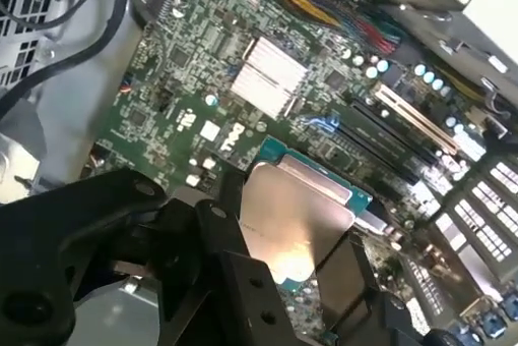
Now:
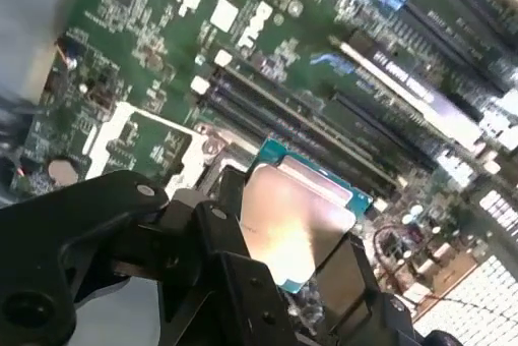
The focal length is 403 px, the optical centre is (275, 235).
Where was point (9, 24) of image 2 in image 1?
[54, 134]
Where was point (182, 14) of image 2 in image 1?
[180, 130]
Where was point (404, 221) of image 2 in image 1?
hidden
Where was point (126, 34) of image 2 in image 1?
[139, 142]
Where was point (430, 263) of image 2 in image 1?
hidden
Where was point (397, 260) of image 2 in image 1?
hidden
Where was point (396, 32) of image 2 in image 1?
[334, 140]
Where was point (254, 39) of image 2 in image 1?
[232, 145]
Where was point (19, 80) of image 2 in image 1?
[60, 170]
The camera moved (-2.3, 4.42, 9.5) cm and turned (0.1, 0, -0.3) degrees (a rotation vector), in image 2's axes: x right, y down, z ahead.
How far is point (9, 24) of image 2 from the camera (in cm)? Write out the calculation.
Match in image 1: (54, 134)
Lens distortion: small
With the camera's turn undone = (54, 134) rotated by (-0.1, 0, 0.3) degrees = (55, 134)
Parallax in y = 134 - 24 = 110 px
Pixels from centre = 134 - 235 = -101 px
Depth = (focal length · move down - pixels from centre · move ahead) / parallax = (403 · 4.42 - (-101) · 9.5) / 110 = (1781.26 - (-959.5)) / 110 = 2740.76 / 110 = 24.9 cm
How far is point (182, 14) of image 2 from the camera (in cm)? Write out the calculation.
Match in image 1: (180, 130)
Lens distortion: small
With the camera's turn undone = (180, 130) rotated by (-0.1, 0, 0.3) degrees = (181, 130)
Parallax in y = 130 - 14 = 116 px
Pixels from centre = 130 - 235 = -105 px
Depth = (focal length · move down - pixels from centre · move ahead) / parallax = (403 · 4.42 - (-105) · 9.5) / 116 = (1781.26 - (-997.5)) / 116 = 2778.76 / 116 = 24.0 cm
